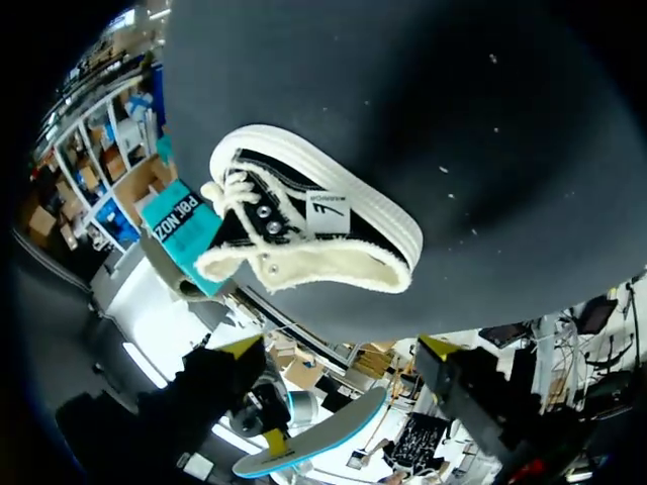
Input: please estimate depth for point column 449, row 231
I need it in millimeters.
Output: 171 mm
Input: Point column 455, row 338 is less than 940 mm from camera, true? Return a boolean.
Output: false
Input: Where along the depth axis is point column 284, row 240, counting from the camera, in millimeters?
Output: 146 mm
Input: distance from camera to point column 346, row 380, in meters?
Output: 2.621 m
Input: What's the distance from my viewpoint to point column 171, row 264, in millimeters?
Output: 1495 mm
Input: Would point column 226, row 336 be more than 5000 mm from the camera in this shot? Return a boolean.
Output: false
